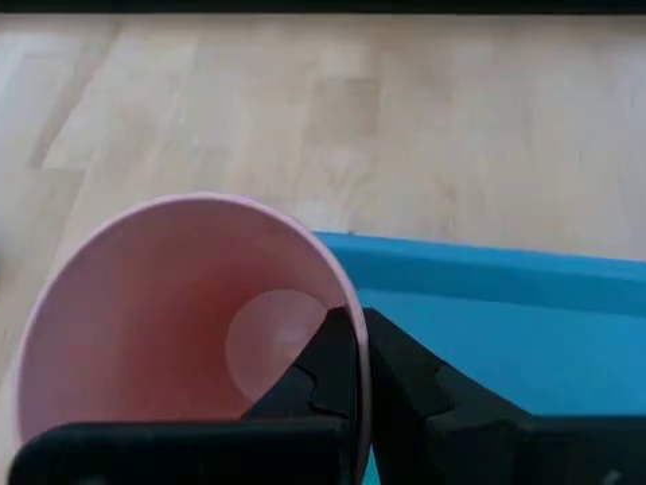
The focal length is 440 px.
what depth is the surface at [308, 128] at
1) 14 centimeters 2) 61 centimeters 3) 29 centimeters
3
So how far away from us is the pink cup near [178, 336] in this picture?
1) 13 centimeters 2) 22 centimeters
1
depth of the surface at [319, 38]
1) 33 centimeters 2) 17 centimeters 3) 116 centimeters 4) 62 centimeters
1
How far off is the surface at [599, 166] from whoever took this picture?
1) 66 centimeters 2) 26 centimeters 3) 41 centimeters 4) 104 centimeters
2
